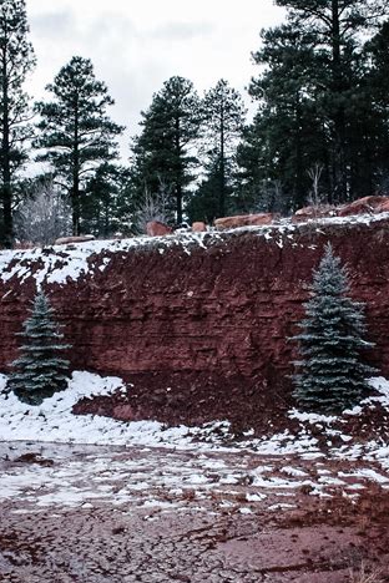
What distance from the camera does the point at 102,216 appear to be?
5655cm

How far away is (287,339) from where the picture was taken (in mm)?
14976

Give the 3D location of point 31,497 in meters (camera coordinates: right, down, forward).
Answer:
(-2.85, 3.62, 8.41)

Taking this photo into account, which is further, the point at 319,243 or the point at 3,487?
the point at 319,243

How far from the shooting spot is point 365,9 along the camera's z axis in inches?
980

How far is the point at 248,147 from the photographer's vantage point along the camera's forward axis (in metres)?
37.7

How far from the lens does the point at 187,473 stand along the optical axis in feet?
32.0

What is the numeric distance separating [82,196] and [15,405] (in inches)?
740

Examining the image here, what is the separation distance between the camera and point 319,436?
38.9 ft

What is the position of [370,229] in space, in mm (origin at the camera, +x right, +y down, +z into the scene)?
(5820, -2015, 16526)

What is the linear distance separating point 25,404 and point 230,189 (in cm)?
3524

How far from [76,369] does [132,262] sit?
4625 millimetres

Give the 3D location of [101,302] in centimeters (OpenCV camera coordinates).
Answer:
(-344, 41, 1822)

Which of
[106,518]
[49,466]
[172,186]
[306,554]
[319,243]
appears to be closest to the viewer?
[306,554]

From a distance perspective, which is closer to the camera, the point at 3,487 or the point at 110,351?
the point at 3,487

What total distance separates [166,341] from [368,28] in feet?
62.0

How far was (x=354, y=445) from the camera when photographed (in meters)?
11.3

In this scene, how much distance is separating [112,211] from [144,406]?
39370mm

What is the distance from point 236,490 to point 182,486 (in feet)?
3.26

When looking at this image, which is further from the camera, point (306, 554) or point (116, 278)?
point (116, 278)

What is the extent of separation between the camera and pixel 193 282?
57.7ft

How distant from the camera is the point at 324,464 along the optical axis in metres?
10.2

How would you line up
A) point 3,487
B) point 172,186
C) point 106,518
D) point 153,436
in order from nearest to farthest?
point 106,518, point 3,487, point 153,436, point 172,186
